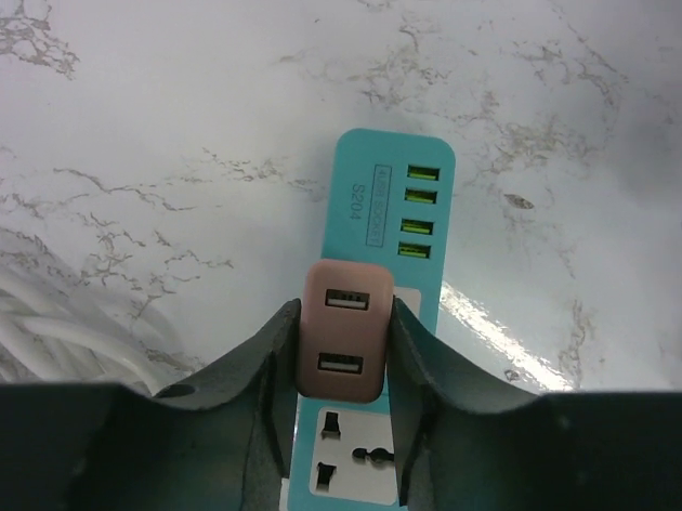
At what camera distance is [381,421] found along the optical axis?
0.162 m

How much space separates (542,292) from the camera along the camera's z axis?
7.64 inches

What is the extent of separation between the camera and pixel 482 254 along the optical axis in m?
0.196

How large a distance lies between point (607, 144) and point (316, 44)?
5.79 inches

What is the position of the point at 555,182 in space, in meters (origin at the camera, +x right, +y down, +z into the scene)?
(0.101, -0.034, 0.197)

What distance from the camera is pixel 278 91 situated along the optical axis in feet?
0.667

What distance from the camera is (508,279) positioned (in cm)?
19.5

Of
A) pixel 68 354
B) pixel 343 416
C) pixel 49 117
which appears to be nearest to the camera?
pixel 343 416

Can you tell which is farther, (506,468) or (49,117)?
(49,117)

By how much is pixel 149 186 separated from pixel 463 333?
0.162m

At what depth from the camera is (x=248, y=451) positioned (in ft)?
0.221

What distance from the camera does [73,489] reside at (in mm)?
30

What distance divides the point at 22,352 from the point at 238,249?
0.309 ft

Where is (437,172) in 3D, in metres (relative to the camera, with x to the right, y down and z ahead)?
(0.039, -0.033, 0.168)

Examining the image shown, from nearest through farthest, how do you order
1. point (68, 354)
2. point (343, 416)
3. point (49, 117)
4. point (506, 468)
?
1. point (506, 468)
2. point (343, 416)
3. point (68, 354)
4. point (49, 117)

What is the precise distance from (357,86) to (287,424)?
16.0 centimetres

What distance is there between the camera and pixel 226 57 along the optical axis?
0.205m

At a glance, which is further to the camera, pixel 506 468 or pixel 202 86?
pixel 202 86

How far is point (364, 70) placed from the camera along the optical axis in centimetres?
20.3

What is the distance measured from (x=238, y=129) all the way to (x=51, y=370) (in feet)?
0.428

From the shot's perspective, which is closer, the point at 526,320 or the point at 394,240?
the point at 394,240

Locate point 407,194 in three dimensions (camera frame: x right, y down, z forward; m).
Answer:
(0.027, -0.024, 0.169)

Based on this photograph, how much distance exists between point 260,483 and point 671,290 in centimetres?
20.7
